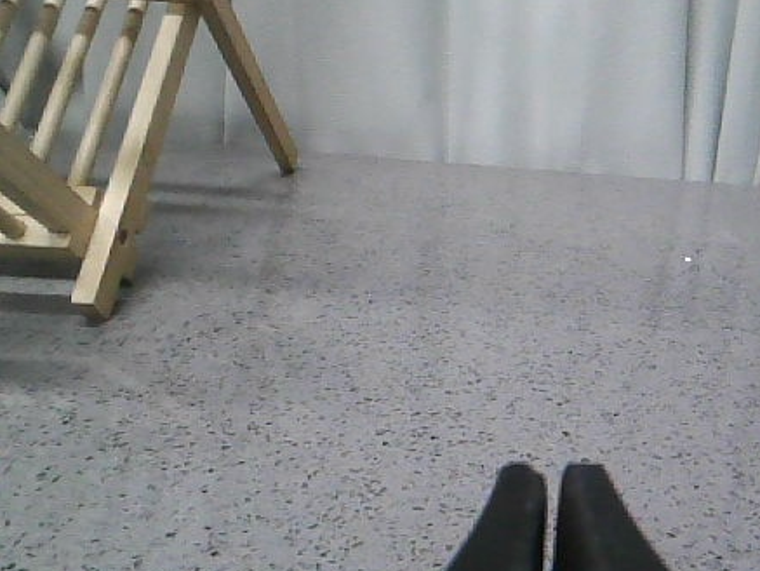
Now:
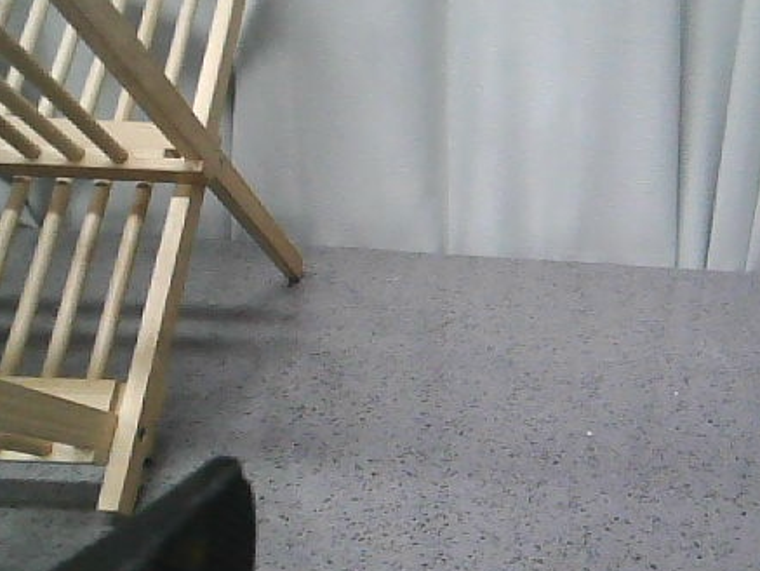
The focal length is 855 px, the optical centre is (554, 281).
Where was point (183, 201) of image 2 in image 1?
[176, 18]
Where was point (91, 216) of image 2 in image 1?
[79, 37]
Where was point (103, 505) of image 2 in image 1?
[78, 298]
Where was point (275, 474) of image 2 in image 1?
[265, 297]
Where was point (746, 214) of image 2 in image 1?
[755, 122]
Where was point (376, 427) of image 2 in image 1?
[373, 270]
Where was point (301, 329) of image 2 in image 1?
[294, 204]
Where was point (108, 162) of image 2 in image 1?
out of view
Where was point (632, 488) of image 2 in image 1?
[644, 320]
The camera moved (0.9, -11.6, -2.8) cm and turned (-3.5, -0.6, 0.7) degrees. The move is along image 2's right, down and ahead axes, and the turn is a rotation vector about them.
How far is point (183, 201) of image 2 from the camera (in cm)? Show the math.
Same point in image 1: (176, 18)
Lens distortion: small
Corrected for the turn = (176, 18) rotated by (3.5, 0.6, -0.7) degrees = (175, -34)
Shift in y = -34 − 201 = -235 px
Pixels from centre = -34 − 281 = -315 px
Depth = (focal length × move down − pixels from centre × move ahead) ÷ shift = (855 × (-11.6) − (-315) × (-2.8)) ÷ (-235) = (-9918 − 882) ÷ (-235) = -10800 ÷ (-235) = 46.0 cm
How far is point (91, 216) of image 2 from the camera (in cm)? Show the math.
Same point in image 1: (79, 37)
Lens distortion: small
Corrected for the turn = (79, 37) rotated by (3.5, 0.6, -0.7) degrees = (78, -13)
Shift in y = -13 − 216 = -229 px
Pixels from centre = -13 − 281 = -294 px
Depth = (focal length × move down − pixels from centre × move ahead) ÷ shift = (855 × (-11.6) − (-294) × (-2.8)) ÷ (-229) = (-9918 − 823.2) ÷ (-229) = -10741.2 ÷ (-229) = 46.9 cm
